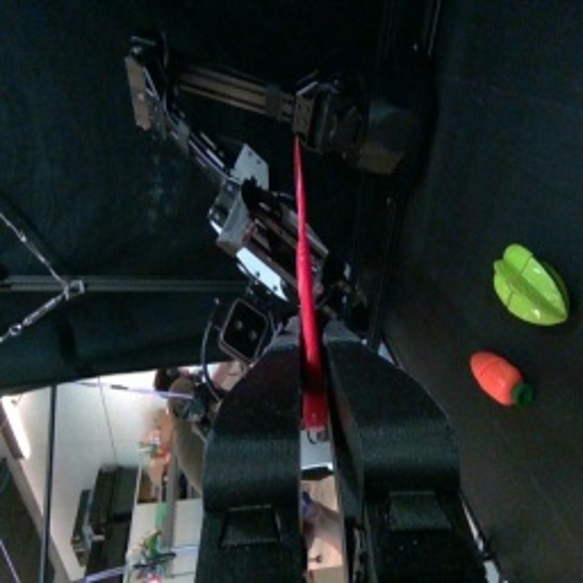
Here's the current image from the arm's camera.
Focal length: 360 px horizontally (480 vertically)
The z-distance from the camera to the spot at pixel <60, 130> is 28 inches.
From the lens, the spot at pixel <456, 529> is about 3 inches away.
The vector from the spot at pixel <69, 94> to the spot at pixel <515, 192> has a length of 31 inches.
Of the pair the spot at pixel <69, 94> and the spot at pixel <515, 192>, the one farther out is the spot at pixel <69, 94>.
The 3D distance between the spot at pixel <424, 62> and the spot at pixel <456, 529> comes to 25 inches.
